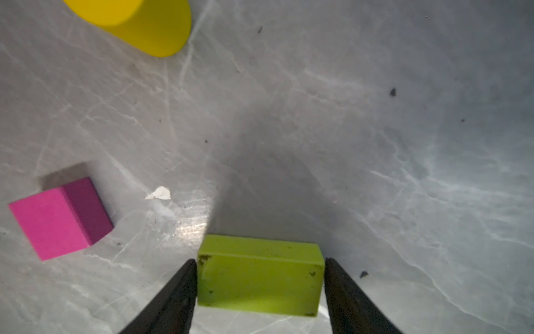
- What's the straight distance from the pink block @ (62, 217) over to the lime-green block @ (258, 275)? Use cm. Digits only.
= 9.5
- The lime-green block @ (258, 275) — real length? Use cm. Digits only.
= 5.9
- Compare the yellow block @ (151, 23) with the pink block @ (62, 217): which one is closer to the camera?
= yellow block
